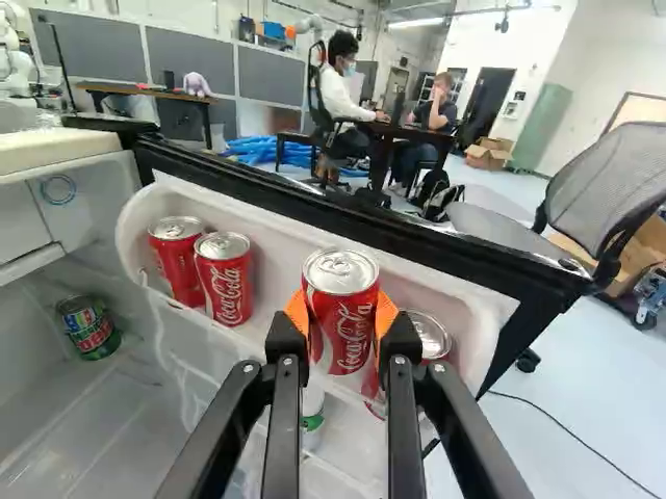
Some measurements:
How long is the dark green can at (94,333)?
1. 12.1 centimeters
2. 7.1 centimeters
1
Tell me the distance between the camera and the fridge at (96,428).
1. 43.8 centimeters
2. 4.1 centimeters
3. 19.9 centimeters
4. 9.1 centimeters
1
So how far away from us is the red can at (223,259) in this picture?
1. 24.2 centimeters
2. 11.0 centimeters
1
